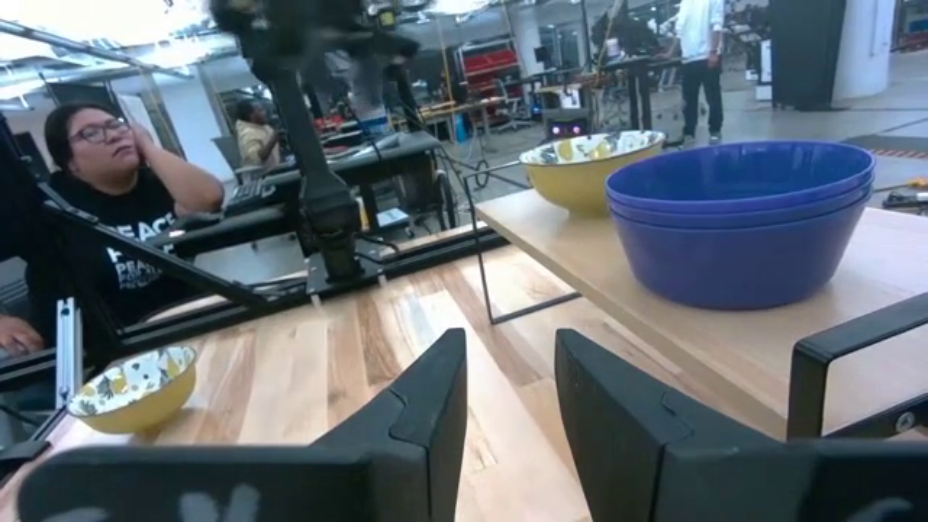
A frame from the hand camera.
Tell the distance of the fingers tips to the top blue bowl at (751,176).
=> 24.1 centimetres
